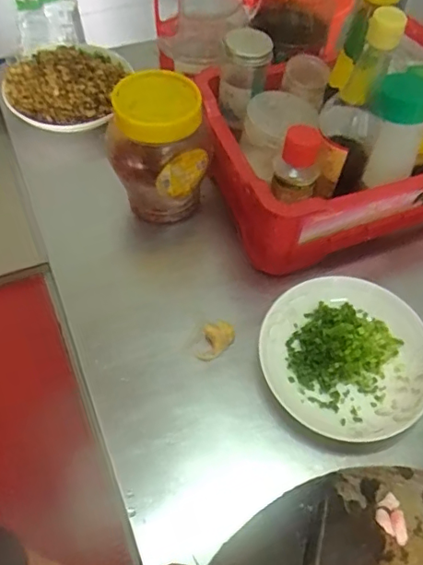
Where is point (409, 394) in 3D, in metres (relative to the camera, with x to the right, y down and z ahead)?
(0.203, 0.115, 0.538)

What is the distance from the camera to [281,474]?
502 mm

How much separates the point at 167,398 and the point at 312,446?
0.153 metres

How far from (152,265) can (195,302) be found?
0.079 meters

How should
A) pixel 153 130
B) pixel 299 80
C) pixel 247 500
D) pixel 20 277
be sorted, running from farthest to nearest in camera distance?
pixel 20 277 → pixel 299 80 → pixel 153 130 → pixel 247 500

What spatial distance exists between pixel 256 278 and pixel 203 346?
0.367 feet

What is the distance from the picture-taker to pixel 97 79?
28.77 inches

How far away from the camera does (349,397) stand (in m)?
0.541

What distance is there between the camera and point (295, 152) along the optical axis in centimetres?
53.1

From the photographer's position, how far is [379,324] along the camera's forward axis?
0.581 metres

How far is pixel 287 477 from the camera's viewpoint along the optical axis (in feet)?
1.640

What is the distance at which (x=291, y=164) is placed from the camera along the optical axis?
0.547 meters

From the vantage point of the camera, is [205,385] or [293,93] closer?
[205,385]

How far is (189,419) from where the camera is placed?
53.7 cm

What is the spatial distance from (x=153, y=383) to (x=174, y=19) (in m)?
0.451

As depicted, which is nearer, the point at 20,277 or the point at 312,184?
the point at 312,184

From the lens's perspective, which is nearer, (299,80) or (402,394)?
(402,394)

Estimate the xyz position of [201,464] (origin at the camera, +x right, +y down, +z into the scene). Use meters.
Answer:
(-0.009, 0.174, 0.514)

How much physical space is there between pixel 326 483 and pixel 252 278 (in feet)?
0.836

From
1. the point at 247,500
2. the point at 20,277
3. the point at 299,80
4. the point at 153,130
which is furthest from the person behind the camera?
the point at 20,277

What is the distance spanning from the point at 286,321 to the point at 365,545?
9.01 inches

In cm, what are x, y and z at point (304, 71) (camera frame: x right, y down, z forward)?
(10.9, -24.5, 60.9)

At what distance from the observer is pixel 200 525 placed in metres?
0.491
